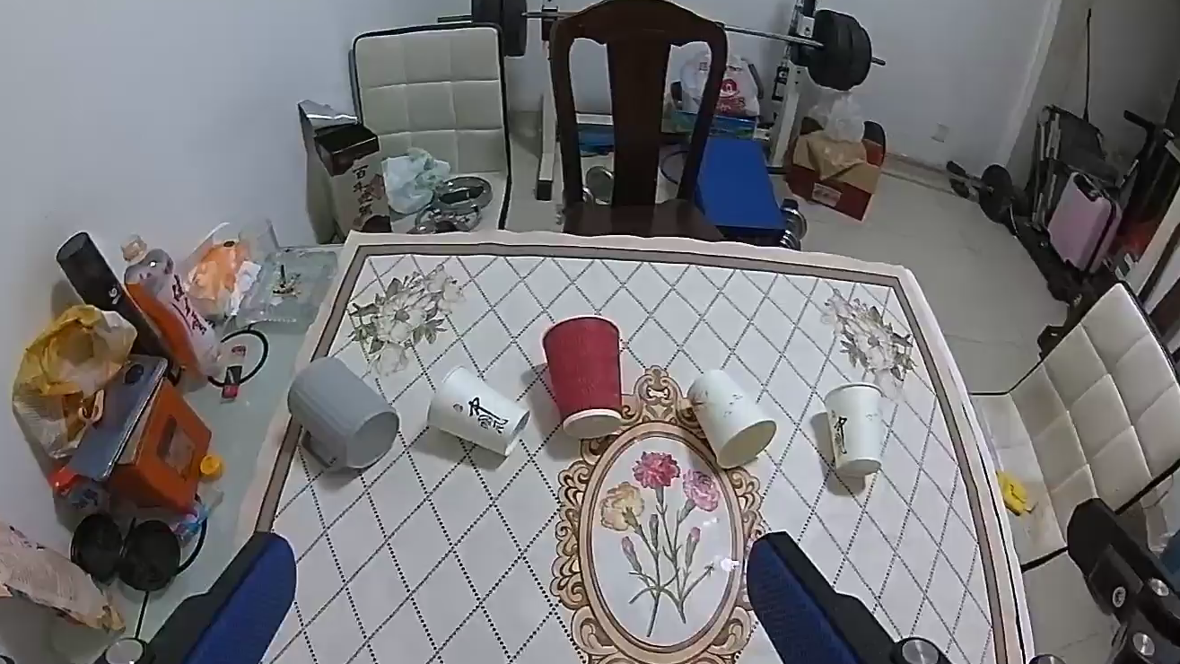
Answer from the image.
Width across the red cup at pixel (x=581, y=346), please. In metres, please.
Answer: 0.075 m
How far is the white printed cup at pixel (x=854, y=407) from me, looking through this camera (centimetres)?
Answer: 52.1 cm
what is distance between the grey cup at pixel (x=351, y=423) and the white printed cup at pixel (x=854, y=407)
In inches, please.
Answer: 21.0 in
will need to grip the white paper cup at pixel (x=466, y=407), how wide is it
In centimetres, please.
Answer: 6.0 cm
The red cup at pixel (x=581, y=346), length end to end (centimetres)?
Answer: 12.7 cm
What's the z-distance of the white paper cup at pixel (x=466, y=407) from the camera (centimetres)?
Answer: 54.8 cm
